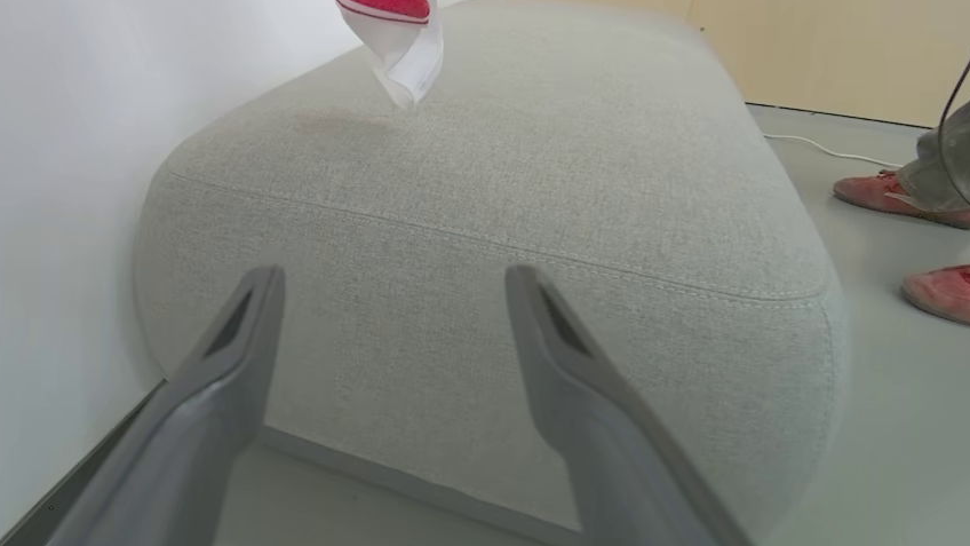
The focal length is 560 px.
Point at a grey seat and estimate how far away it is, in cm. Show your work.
Position in the image: (533, 184)
Endpoints: (186, 139), (849, 360)
Apparent size = sqrt((849 - 186)^2 + (360 - 139)^2) = 699 px
True size ≈ 51.7 cm
Depth = focal length * true size / apparent size = 560 * 51.7 / 699 = 41.4 cm
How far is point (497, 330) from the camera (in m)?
0.372
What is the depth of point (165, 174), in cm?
47.0
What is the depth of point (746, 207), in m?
0.382
